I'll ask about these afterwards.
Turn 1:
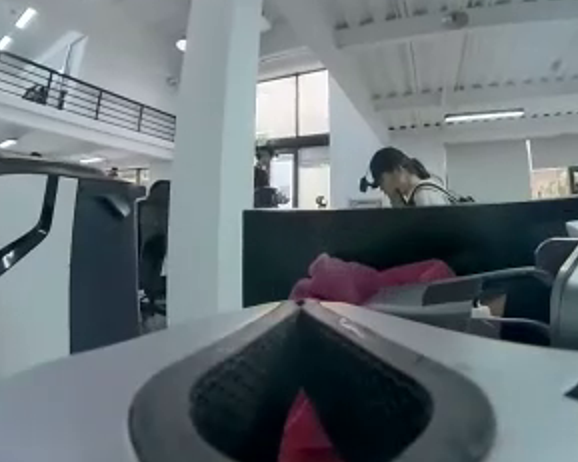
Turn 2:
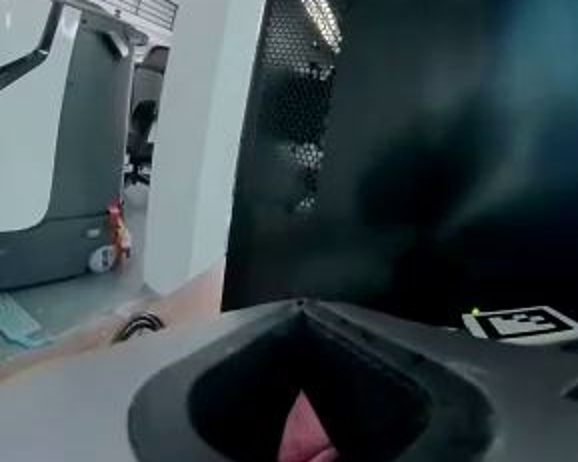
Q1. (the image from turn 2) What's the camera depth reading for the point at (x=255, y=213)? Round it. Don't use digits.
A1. twenty-six centimetres

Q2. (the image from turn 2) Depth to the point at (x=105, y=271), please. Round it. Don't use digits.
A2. one hundred twenty-two centimetres

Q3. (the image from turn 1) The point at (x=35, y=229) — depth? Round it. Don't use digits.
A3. eighty-six centimetres

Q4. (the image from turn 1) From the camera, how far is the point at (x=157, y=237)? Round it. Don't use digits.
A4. two hundred four centimetres

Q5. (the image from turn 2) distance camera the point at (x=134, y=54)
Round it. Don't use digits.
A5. one hundred one centimetres

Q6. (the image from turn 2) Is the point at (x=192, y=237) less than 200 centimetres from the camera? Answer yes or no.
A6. yes

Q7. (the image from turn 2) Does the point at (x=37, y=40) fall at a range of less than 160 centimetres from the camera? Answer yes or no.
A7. yes

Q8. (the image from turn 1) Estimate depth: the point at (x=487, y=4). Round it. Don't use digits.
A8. one hundred seventy-eight centimetres

